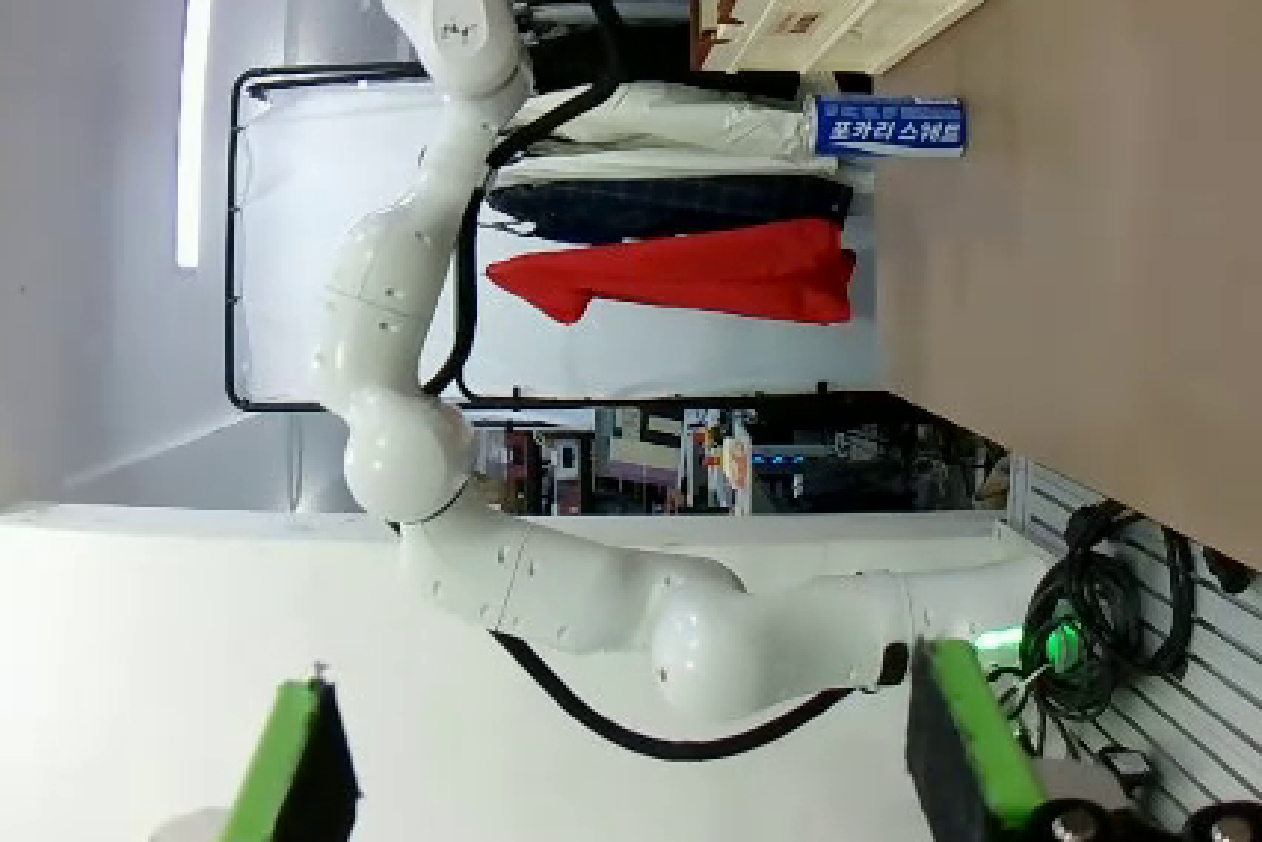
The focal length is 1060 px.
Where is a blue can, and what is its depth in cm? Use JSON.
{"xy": [851, 126], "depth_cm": 84.4}
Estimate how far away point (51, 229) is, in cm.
243.5
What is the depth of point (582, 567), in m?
0.962
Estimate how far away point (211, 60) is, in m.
3.430
